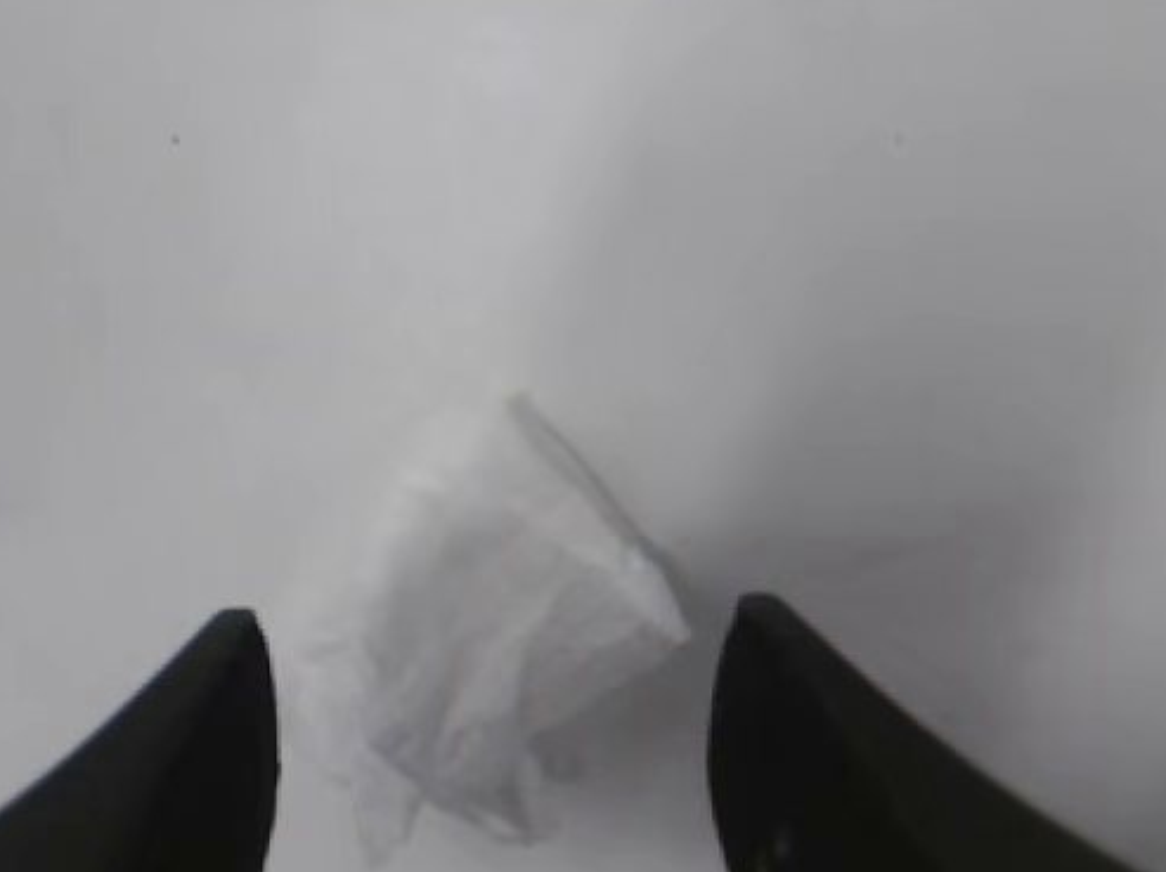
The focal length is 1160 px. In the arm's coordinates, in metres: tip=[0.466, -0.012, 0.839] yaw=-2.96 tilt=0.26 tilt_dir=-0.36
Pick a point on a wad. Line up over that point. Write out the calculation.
Wad: at (490, 627)
Where the gripper would land: (573, 513)
Offset right in the image: about -0.012 m
Offset up in the image: about -0.020 m
Image right, in the arm's axes = (cos(yaw), sin(yaw)) = (cos(-2.96), sin(-2.96)) = (-0.984, -0.181)
Image up, in the arm's axes = (-sin(yaw), cos(yaw)) = (0.181, -0.984)
Move = offset right * image right + offset up * image up = -0.012 * (-0.984, -0.181) + (-0.020) * (0.181, -0.984) = (0.008, 0.022) m
New position = tip + move = (0.466, -0.012) + (0.008, 0.022) = (0.474, 0.010) m
Distance to move = sqrt(0.008^2 + 0.022^2) = 0.023 m
Lined up to begin with (within 0.02 m)? 0.023 >= 0.02, so no
